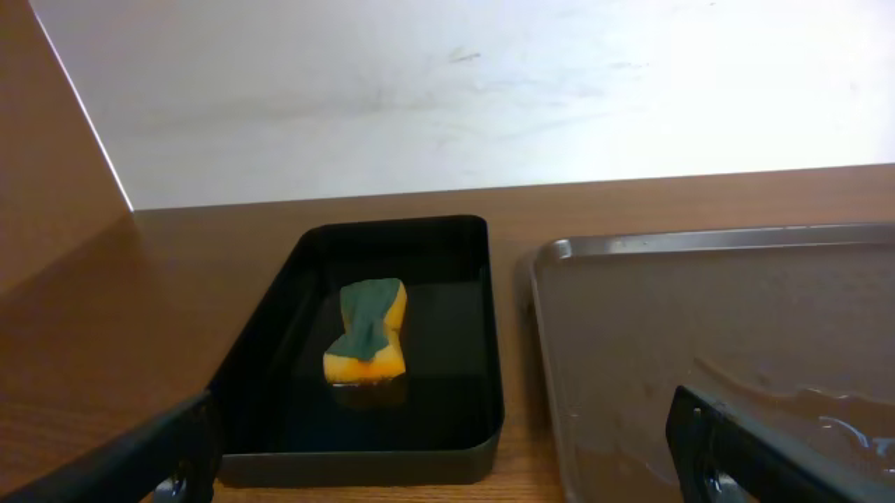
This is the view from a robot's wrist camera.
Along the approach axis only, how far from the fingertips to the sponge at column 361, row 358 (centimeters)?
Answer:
18.4 cm
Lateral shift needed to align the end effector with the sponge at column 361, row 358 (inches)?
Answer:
left by 2.4 in
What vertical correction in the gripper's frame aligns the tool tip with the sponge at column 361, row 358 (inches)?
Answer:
down by 5.4 in
